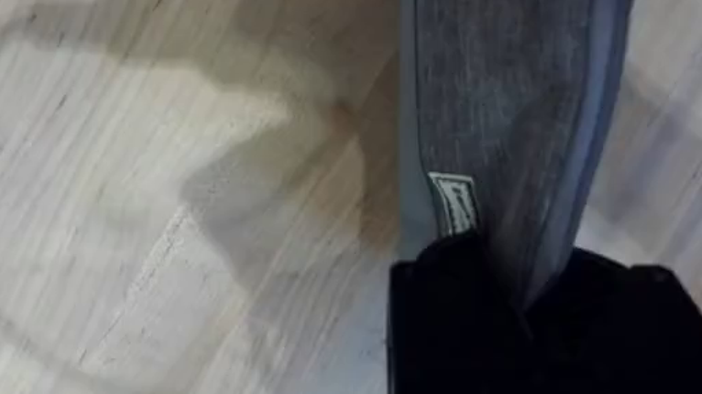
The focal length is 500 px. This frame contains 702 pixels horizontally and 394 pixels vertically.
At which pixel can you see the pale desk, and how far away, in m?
(150, 199), 0.217 m

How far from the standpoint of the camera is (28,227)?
209 millimetres

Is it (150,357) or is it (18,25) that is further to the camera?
(150,357)

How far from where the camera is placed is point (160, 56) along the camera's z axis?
8.21 inches

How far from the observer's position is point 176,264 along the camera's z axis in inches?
8.78

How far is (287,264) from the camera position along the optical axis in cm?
23.3

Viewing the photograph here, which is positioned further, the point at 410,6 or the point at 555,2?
the point at 410,6

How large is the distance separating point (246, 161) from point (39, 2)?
0.096m

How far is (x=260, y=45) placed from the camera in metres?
0.216

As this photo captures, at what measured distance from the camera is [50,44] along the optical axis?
200mm

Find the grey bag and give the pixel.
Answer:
(514, 103)

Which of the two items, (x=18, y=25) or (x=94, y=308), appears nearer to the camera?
(x=18, y=25)

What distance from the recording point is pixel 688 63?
260mm

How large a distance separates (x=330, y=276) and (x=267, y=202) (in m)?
0.047

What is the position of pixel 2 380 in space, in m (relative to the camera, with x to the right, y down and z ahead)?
(-0.145, 0.077, 0.216)

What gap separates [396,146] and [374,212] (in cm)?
3.3

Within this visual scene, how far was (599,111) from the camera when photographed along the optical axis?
0.452 feet

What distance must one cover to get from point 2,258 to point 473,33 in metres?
0.204

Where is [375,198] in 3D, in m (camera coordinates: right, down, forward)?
(0.012, 0.001, 0.237)
